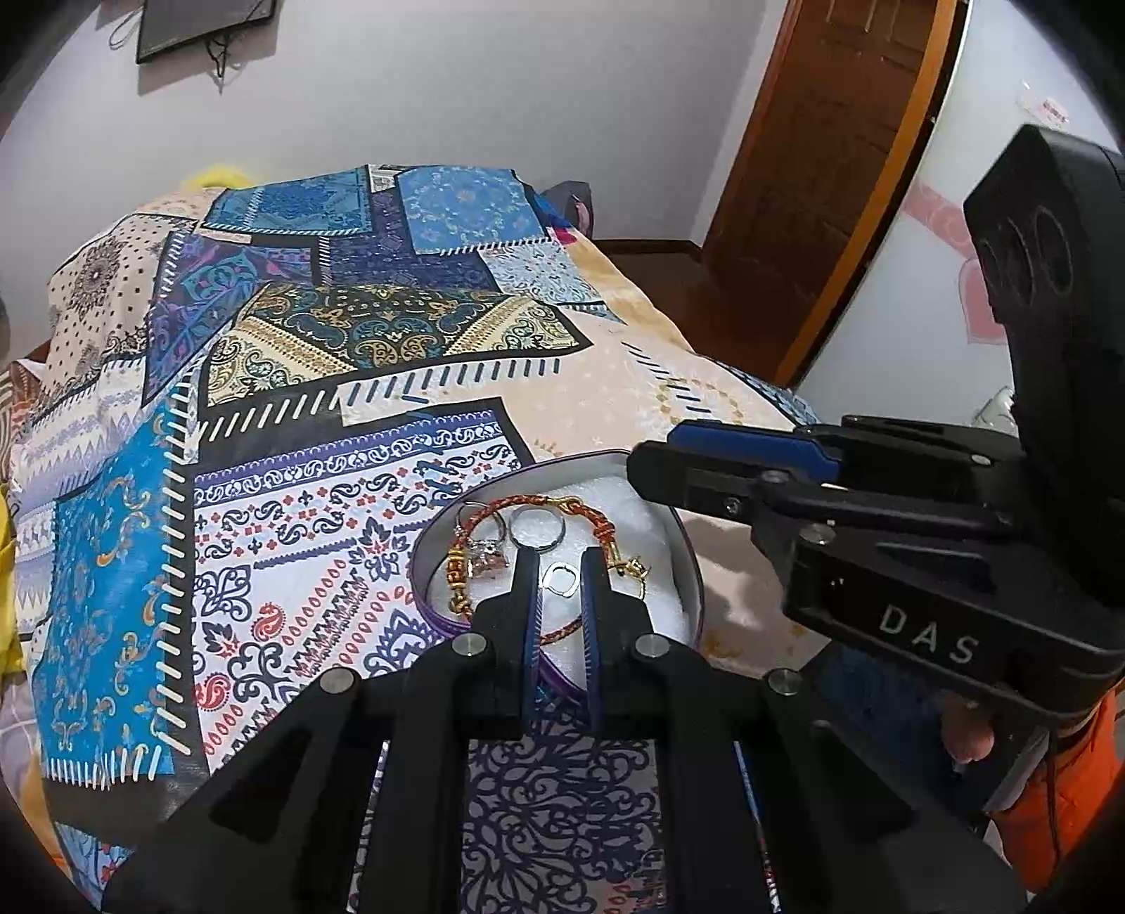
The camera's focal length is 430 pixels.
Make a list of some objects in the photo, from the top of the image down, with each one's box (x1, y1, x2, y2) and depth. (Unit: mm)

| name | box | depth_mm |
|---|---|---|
| white cotton pad | [428, 475, 690, 690] | 158 |
| red braided bracelet | [446, 495, 648, 645] | 161 |

